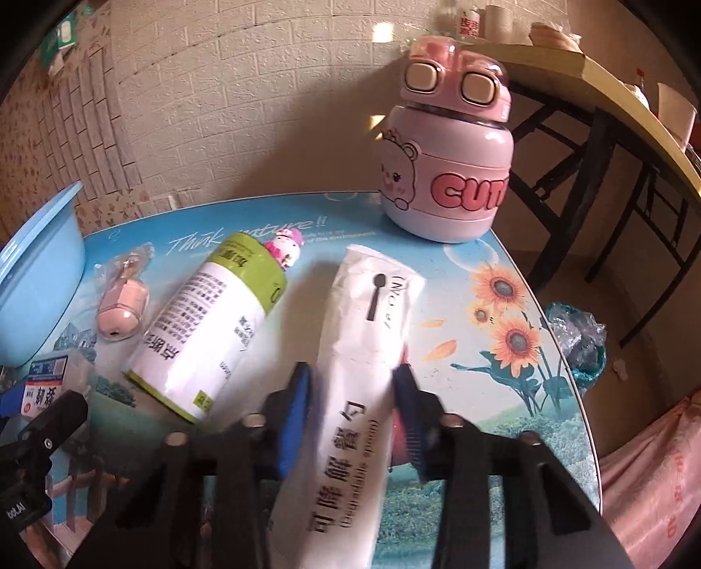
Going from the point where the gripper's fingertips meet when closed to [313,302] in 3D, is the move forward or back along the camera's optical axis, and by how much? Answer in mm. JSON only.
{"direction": "forward", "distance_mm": 34}

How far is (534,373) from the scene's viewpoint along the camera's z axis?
0.418ft

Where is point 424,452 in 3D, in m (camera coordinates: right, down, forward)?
(0.022, 0.045, 0.068)

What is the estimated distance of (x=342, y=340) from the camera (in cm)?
11.4

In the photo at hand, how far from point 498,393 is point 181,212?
345 mm

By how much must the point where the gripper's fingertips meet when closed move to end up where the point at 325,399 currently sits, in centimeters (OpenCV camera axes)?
(-1.1, 0.2, -3.0)

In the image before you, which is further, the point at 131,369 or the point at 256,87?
the point at 256,87

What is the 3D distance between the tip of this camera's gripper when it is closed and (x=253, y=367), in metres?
0.053

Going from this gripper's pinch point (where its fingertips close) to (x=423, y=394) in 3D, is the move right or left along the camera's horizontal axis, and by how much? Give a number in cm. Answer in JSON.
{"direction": "right", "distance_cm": 2.5}

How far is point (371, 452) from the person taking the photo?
0.089 m

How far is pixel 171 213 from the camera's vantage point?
0.842ft

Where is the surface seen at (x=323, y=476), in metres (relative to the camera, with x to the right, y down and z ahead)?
(-0.010, 0.064, 0.082)

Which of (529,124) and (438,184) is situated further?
(529,124)

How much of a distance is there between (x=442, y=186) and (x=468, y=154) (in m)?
0.030

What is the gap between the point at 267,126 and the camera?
0.603 m

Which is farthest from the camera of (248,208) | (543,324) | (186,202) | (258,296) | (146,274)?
(186,202)

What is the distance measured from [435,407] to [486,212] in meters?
0.158

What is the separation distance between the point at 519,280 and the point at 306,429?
183 millimetres

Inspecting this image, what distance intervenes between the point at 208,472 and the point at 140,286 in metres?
0.154

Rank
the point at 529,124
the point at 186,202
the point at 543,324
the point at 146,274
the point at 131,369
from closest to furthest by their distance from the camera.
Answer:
the point at 131,369 → the point at 543,324 → the point at 146,274 → the point at 529,124 → the point at 186,202

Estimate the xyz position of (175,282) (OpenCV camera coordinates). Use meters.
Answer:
(-0.137, -0.014, 0.176)

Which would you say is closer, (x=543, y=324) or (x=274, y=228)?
(x=543, y=324)

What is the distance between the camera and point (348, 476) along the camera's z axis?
0.271ft

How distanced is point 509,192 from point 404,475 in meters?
0.934

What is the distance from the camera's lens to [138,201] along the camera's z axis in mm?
716

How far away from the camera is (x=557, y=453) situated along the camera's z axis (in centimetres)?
9.2

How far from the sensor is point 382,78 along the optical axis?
20.06 inches
